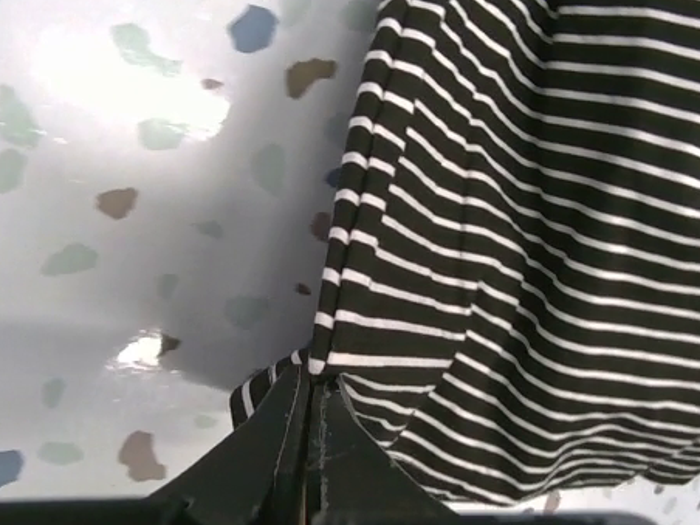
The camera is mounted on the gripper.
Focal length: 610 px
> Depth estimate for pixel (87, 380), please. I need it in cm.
17.2
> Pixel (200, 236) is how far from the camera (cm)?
18.2
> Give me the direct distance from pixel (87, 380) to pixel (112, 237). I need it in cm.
4.2
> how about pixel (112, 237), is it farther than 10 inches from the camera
no
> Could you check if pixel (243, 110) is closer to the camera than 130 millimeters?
no
